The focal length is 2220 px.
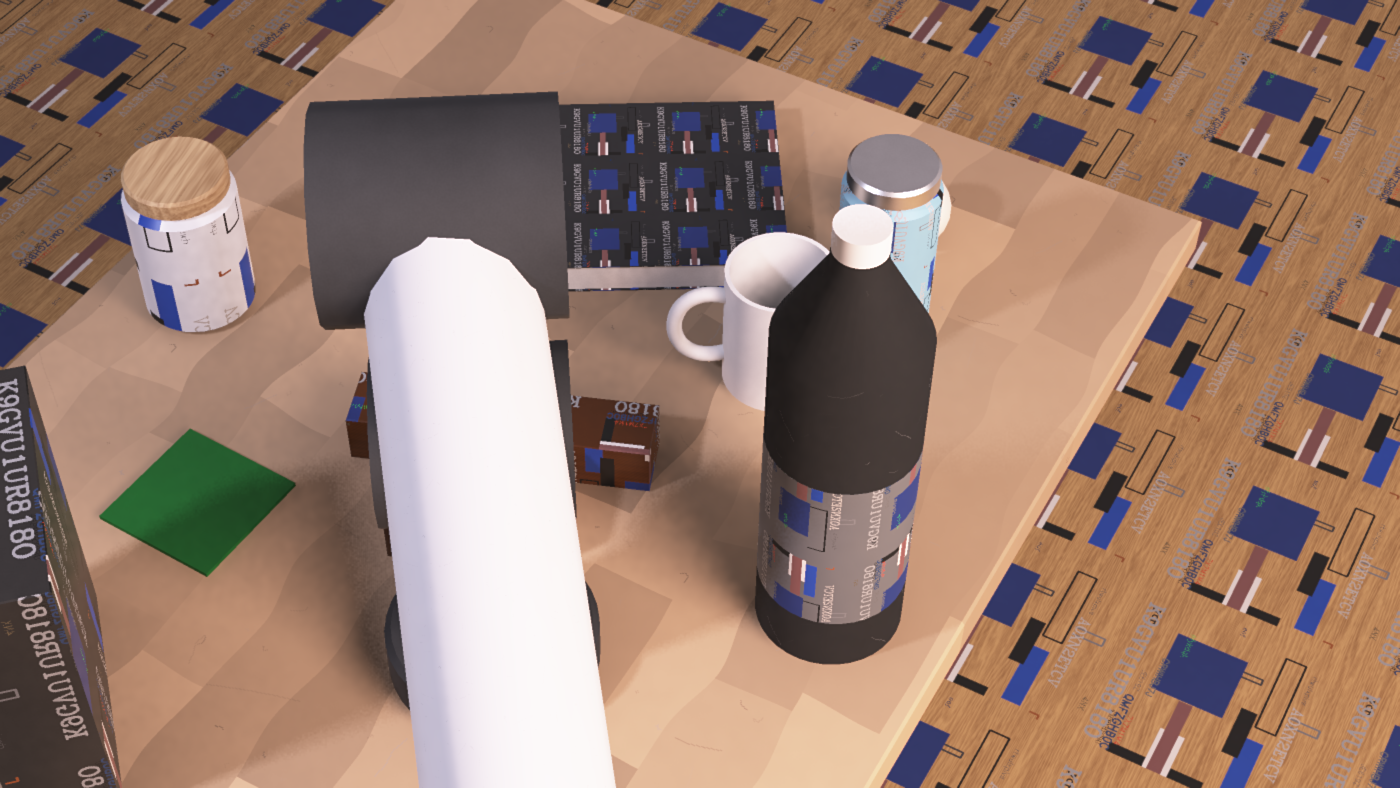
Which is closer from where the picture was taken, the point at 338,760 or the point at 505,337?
the point at 505,337

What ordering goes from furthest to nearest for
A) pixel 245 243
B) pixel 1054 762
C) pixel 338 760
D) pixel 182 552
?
1. pixel 1054 762
2. pixel 245 243
3. pixel 182 552
4. pixel 338 760

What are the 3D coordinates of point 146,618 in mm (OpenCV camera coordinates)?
(-328, 133, 1320)

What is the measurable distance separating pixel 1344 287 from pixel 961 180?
4.193 feet

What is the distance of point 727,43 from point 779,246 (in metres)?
1.65

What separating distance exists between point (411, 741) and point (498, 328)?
1.505ft

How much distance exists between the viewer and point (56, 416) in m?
1.43

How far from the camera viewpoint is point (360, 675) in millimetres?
1294

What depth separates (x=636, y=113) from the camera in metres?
1.60

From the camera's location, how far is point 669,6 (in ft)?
10.09

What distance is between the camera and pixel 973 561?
1356 millimetres

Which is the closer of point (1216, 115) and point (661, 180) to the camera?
point (661, 180)

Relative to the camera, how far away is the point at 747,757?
1259 mm

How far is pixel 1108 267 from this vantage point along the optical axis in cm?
153.2

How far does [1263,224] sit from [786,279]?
1.50 m

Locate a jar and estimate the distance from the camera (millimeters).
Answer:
(187, 234), 1408 millimeters

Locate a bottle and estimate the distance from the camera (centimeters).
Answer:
[842,448], 116.1 centimeters

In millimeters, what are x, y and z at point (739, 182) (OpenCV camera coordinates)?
(28, -148, 1552)

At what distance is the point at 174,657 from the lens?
130.1 centimetres
